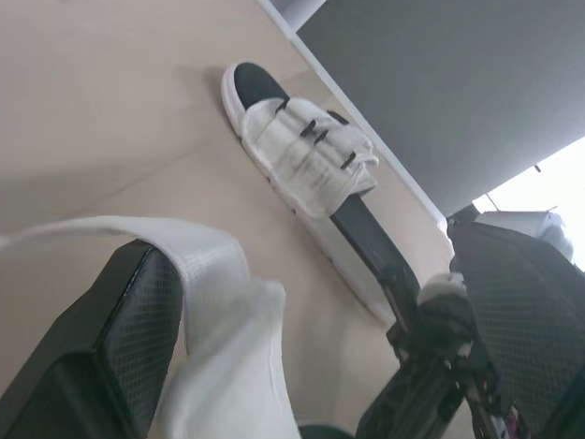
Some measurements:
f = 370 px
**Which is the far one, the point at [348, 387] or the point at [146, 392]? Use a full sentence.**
Between the point at [348, 387] and the point at [146, 392], the object deeper in the scene is the point at [348, 387].

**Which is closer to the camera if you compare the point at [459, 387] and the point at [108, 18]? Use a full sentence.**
In the comparison between the point at [459, 387] and the point at [108, 18], the closer to the camera is the point at [459, 387].

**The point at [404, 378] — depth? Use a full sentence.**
The point at [404, 378] appears at a camera distance of 185 mm.

